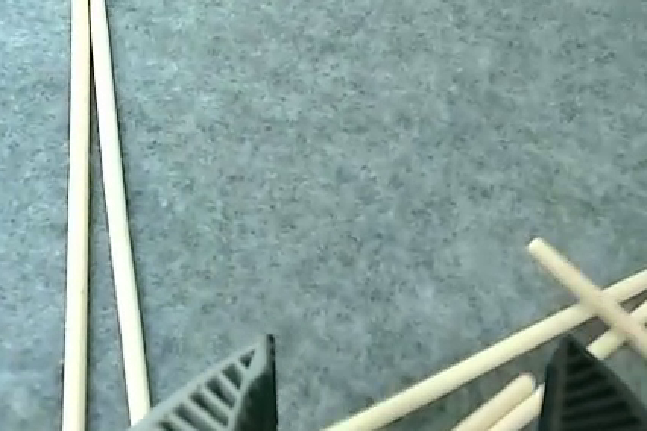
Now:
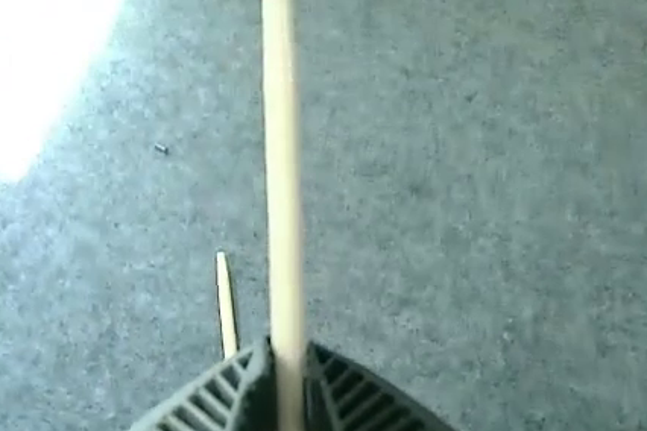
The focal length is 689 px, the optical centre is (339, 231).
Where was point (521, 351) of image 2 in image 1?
[471, 108]
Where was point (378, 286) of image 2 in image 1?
[297, 26]
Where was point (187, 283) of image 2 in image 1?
[43, 7]
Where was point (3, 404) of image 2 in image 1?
out of view
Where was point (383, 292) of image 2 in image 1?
[302, 33]
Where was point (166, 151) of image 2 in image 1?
out of view
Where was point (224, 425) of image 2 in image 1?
on the gripper
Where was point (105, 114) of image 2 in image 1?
out of view
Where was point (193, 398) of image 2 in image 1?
on the gripper
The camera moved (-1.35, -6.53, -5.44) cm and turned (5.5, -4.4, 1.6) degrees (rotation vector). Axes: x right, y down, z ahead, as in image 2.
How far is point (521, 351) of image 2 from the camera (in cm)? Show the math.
Same point in image 1: (471, 108)
Lens distortion: small
With the camera's turn undone = (471, 108) rotated by (-5.5, 4.4, -1.6) degrees = (522, 169)
Disparity in y = 169 - 351 = -182 px
Pixels from centre = 169 - 231 = -62 px
Depth = (focal length * move down - pixels from centre * move ahead) / disparity = (689 * (-6.53) - (-62) * (-5.44)) / (-182) = (-4499.17 - 337.28) / (-182) = -4836.45 / (-182) = 26.6 cm
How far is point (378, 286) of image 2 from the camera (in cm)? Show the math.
Same point in image 1: (297, 26)
Lens distortion: small
With the camera's turn undone = (297, 26) rotated by (-5.5, 4.4, -1.6) degrees = (346, 97)
Disparity in y = 97 - 286 = -189 px
Pixels from centre = 97 - 231 = -134 px
Depth = (focal length * move down - pixels from centre * move ahead) / disparity = (689 * (-6.53) - (-134) * (-5.44)) / (-189) = (-4499.17 - 728.96) / (-189) = -5228.13 / (-189) = 27.7 cm
